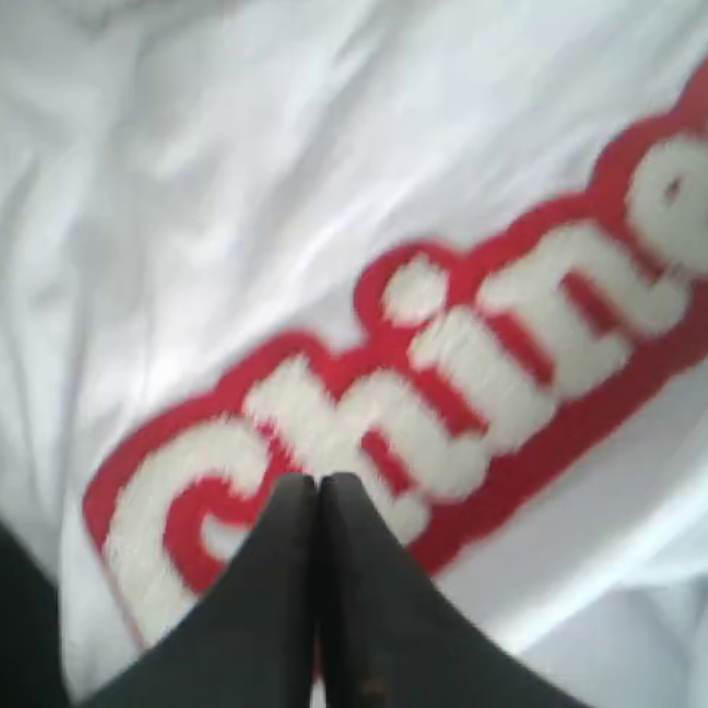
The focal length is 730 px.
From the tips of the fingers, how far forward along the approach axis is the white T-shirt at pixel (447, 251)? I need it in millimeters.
About 122 millimeters.
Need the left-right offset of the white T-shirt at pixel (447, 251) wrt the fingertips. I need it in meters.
Right by 0.043 meters.
